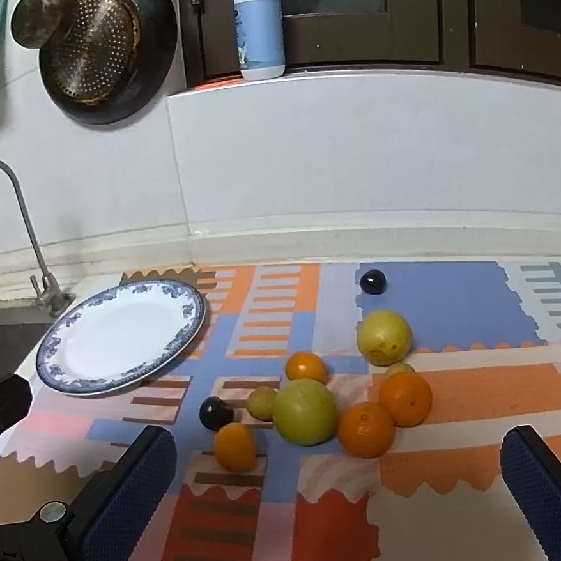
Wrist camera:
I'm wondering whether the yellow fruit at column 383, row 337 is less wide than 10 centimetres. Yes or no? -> yes
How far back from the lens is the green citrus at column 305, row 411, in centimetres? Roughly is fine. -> 27
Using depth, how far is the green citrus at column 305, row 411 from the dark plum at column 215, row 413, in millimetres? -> 76
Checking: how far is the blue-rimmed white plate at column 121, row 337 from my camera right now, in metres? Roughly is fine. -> 0.41
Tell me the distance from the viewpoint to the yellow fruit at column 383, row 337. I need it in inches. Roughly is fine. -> 13
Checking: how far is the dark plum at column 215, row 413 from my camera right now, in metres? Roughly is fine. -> 0.29
